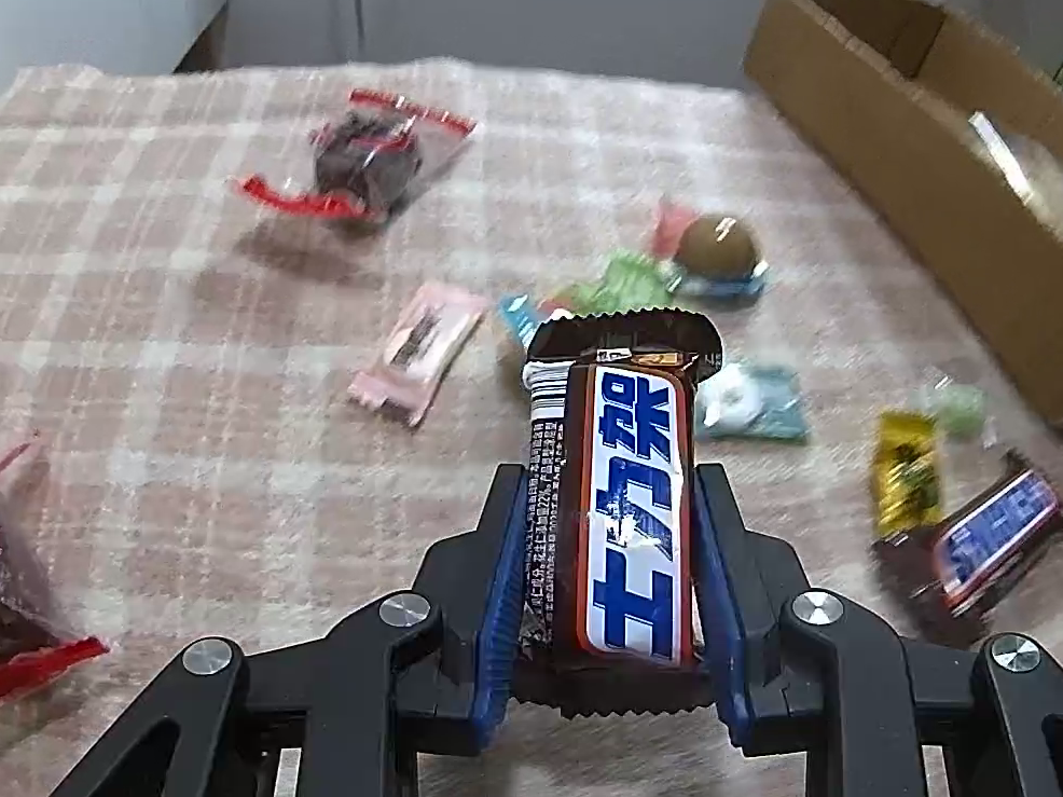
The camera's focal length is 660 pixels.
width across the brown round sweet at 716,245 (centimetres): 2.7
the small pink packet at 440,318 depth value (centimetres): 18.8
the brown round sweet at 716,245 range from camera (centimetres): 21.9
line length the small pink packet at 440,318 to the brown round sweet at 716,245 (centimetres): 9.3
